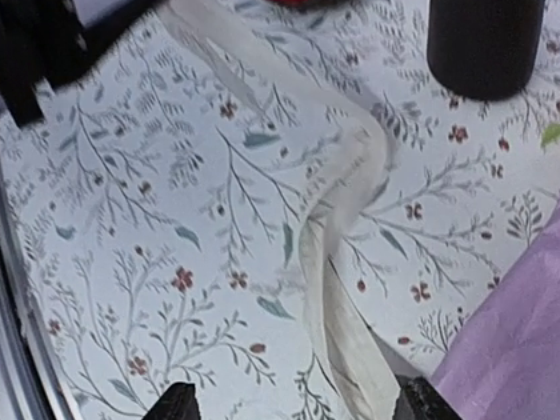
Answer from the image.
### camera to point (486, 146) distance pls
33.7 cm

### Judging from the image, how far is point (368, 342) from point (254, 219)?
13.0 cm

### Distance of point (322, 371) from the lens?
29.4 cm

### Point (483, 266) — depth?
29.8 cm

